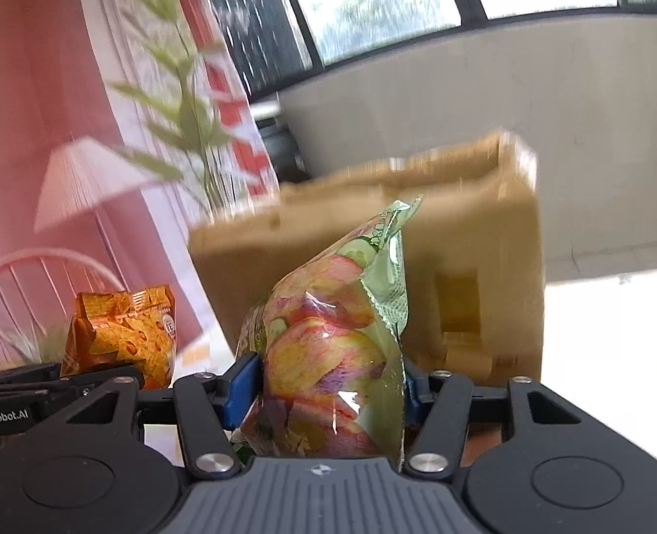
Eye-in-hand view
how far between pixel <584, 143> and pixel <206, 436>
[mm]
Around 1563 mm.
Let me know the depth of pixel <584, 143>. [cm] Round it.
It's about 111 cm away.
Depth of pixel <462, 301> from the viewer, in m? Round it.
The depth is 0.23 m.
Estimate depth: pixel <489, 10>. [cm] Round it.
113 cm, roughly.
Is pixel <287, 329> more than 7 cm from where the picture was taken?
Yes
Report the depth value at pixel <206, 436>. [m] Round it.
Depth: 0.06 m.
